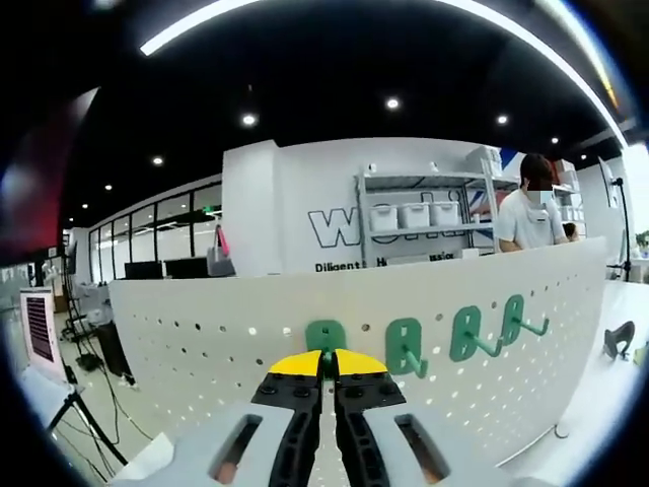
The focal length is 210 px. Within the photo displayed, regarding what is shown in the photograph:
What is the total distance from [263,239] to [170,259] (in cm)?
233.7

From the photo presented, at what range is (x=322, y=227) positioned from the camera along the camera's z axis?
2529 millimetres

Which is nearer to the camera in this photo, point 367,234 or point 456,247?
point 367,234

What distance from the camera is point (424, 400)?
12.8 centimetres

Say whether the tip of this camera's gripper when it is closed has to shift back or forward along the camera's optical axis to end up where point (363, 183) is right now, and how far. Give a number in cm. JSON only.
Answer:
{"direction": "forward", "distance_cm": 175.6}

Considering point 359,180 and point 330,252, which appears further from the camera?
point 330,252

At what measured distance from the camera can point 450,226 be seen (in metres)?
1.877

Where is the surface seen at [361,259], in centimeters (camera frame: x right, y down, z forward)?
(39.4, 9.8, 249.2)

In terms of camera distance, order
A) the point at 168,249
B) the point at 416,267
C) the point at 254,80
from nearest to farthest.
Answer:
the point at 416,267 < the point at 254,80 < the point at 168,249

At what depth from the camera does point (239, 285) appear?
0.448ft

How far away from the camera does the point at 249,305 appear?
0.447ft

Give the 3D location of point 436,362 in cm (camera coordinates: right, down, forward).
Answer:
(7.9, 8.2, 12.7)

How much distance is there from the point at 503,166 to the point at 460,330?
3.089 meters

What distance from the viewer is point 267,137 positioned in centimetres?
262.1

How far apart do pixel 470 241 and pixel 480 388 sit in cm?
281.5

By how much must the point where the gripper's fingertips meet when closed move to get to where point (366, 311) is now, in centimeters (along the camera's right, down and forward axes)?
(1.3, -1.7, 0.2)

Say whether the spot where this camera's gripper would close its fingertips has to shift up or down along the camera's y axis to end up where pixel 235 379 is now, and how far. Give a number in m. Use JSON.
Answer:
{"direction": "down", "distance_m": 0.050}

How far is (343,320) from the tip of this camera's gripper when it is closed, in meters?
0.012

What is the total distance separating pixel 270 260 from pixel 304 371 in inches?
91.83

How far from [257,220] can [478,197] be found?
2.901 m

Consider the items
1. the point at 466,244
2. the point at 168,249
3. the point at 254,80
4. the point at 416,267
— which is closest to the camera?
the point at 416,267

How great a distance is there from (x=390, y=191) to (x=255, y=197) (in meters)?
1.616

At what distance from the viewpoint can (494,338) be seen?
0.402 feet

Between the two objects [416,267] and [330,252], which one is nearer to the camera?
[416,267]

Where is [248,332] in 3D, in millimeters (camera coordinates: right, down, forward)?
(-56, 58, 137)

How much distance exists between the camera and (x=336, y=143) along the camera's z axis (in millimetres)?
2544

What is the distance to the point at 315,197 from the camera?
2541mm
